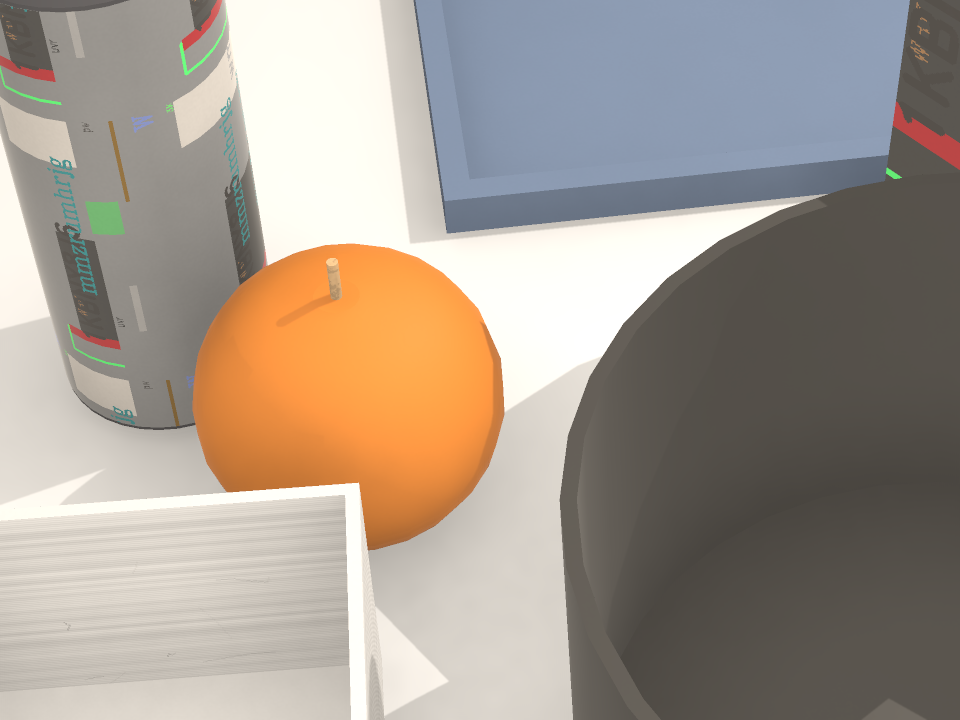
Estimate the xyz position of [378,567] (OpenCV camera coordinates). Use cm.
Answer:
(-2.3, 4.7, 47.4)

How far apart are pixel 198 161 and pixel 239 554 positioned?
8.7cm

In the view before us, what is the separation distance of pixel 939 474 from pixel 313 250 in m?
0.152

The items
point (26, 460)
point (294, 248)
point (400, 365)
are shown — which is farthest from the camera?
point (294, 248)

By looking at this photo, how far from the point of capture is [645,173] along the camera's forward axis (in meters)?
0.544

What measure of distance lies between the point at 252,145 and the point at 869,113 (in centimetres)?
16.9

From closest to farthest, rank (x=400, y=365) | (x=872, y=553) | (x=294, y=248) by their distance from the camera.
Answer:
(x=400, y=365) → (x=872, y=553) → (x=294, y=248)

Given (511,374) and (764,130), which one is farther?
(764,130)

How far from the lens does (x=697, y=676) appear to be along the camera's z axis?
44.6 centimetres

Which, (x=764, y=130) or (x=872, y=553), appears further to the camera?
(x=764, y=130)

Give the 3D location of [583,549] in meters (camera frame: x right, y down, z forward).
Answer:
(0.019, 0.035, 0.383)

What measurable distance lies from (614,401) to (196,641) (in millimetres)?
112

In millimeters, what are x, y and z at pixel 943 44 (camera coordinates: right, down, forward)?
(101, -69, 456)

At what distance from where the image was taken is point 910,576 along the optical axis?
1.514 ft

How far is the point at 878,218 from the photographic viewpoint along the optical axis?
16.48 inches

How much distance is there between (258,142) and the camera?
1.889 ft

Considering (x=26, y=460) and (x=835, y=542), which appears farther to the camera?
(x=26, y=460)

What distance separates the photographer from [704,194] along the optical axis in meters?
0.548

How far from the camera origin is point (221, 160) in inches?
17.89

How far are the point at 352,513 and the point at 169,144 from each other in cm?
9.1

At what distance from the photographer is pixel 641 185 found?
54.3 centimetres

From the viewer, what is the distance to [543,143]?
1.858ft

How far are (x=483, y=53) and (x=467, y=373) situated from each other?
173 mm
